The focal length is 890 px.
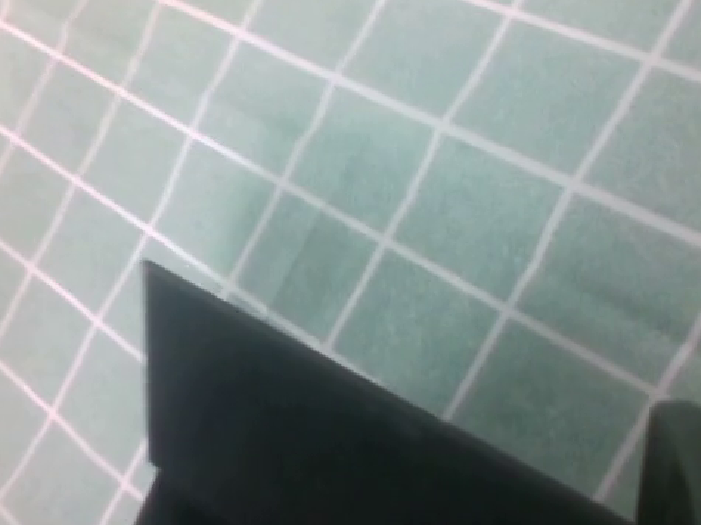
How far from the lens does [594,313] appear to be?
25.4cm

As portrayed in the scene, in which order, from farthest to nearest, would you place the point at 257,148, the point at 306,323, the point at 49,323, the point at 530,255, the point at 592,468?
the point at 49,323 → the point at 257,148 → the point at 306,323 → the point at 530,255 → the point at 592,468

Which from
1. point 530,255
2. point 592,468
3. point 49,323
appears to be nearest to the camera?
point 592,468

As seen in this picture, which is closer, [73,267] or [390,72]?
[390,72]

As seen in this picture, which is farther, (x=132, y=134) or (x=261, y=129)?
(x=132, y=134)

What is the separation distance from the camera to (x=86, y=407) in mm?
357

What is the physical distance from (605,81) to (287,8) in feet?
0.45

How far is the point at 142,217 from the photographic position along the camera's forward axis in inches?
14.54

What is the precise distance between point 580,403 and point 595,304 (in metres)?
0.03

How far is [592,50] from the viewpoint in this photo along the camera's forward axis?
0.912 ft

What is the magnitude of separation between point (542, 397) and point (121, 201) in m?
0.20

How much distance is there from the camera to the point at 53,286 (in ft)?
1.27

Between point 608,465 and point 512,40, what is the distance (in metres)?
0.14

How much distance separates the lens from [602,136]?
26.8 cm

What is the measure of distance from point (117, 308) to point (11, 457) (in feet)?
0.26

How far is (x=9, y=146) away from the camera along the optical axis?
1.412 feet

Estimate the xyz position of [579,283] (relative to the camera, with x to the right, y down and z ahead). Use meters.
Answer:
(0.067, 0.006, 0.259)

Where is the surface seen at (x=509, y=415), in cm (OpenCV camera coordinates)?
(4.7, 4.5, 25.9)

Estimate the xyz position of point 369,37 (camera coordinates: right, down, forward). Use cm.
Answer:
(0.7, -8.1, 32.8)

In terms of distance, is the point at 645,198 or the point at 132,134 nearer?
the point at 645,198

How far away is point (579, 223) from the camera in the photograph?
0.27 m

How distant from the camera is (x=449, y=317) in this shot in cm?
28.0

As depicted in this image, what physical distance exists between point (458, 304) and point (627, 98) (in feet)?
0.26
